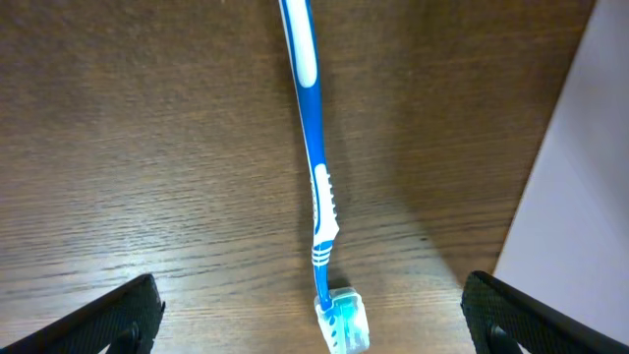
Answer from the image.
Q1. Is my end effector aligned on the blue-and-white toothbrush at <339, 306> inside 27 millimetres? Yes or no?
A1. No.

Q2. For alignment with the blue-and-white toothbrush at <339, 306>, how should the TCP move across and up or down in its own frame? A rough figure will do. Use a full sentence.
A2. To line the gripper up with the blue-and-white toothbrush at <339, 306> in its own frame, it should move 1 centimetre to the right and 5 centimetres down.

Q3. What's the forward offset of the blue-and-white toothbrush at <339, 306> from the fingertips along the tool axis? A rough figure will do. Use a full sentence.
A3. Moving straight along its axis, the tool tip reaches the level of the blue-and-white toothbrush at <339, 306> after 4 centimetres.

